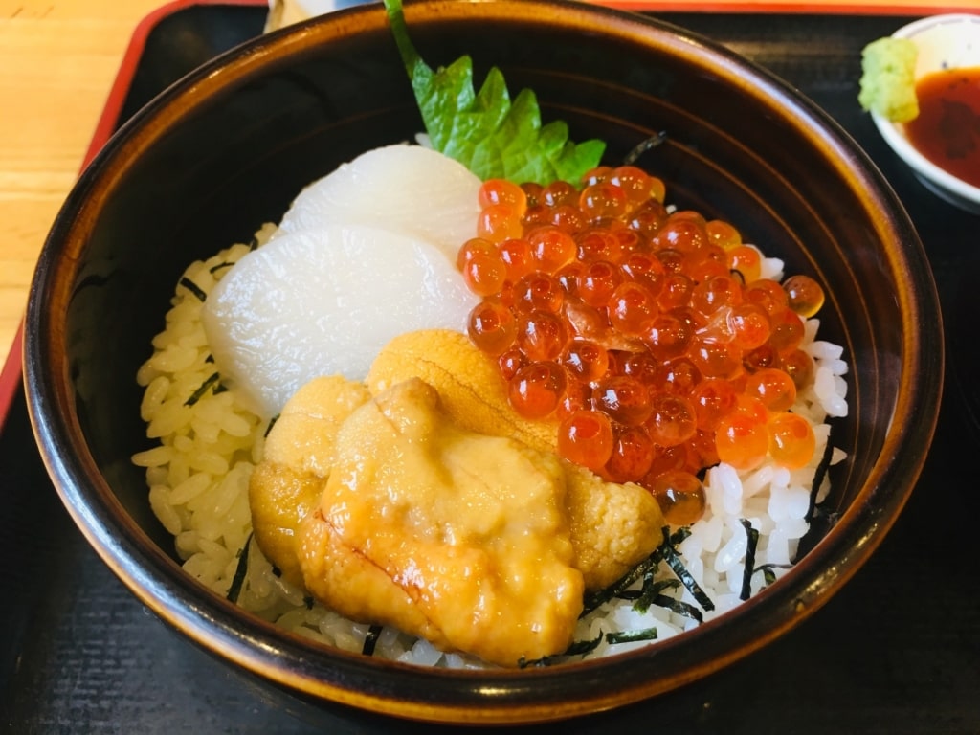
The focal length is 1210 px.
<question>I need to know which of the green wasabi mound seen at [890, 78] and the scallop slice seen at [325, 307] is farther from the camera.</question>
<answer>The green wasabi mound.</answer>
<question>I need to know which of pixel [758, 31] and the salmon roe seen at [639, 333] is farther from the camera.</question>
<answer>Pixel [758, 31].</answer>
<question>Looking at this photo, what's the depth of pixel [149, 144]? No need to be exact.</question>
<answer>21 centimetres.</answer>
